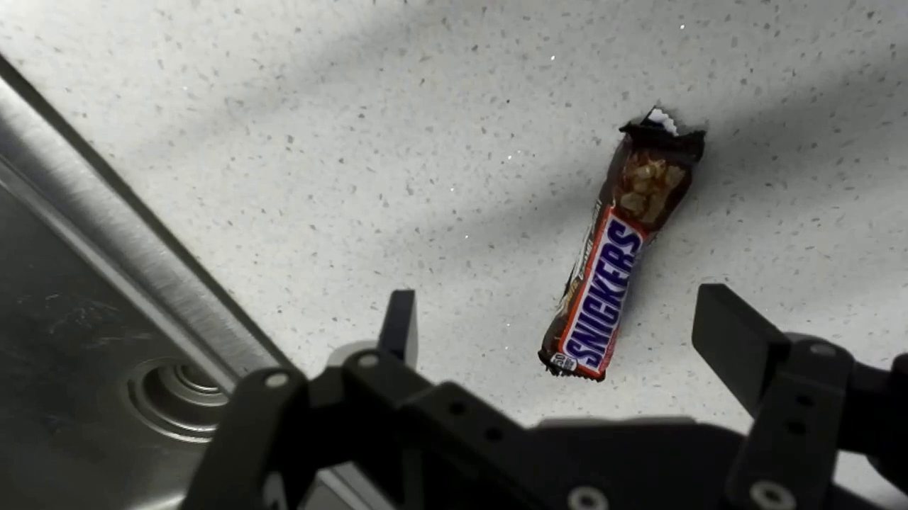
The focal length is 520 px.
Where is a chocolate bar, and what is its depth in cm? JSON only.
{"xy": [657, 154], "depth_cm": 19.8}
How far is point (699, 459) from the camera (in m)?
0.085
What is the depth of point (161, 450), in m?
0.525
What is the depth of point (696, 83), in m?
0.200
